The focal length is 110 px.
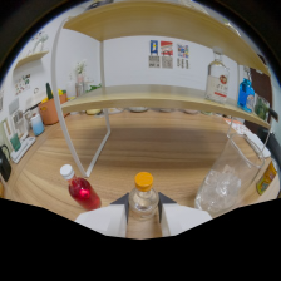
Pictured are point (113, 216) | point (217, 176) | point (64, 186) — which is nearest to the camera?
point (113, 216)

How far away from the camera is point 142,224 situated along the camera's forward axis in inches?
5.38

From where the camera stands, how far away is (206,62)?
4.279ft

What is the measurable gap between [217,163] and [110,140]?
29.3 centimetres

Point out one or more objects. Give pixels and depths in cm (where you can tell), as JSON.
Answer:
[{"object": "wooden table", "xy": [157, 153], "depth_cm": 28.0}, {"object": "white-framed shelf", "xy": [151, 101], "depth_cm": 11.7}, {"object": "small clear bottle", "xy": [144, 200]}, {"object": "large clear labelled bottle", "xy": [217, 80]}, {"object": "potted plant", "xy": [49, 108], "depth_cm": 41.6}, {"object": "clear glass", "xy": [221, 182]}]

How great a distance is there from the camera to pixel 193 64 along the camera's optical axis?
54.82 inches

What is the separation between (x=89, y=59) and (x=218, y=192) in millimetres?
1960

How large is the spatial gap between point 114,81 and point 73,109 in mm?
1871

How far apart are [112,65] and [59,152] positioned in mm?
1819

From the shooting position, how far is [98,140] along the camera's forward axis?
0.339 metres

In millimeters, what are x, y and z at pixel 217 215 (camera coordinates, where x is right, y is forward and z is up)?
(124, 108, -119)

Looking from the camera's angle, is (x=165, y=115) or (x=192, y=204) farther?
(x=165, y=115)

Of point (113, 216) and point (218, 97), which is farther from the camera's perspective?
point (218, 97)

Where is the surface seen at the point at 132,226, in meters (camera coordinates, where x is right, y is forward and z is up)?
(-0.013, 0.133, -0.134)

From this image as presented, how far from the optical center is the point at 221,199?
0.089m

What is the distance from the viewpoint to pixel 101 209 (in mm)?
79

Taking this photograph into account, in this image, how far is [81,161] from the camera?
0.254 metres

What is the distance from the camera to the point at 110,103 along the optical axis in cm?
12.1
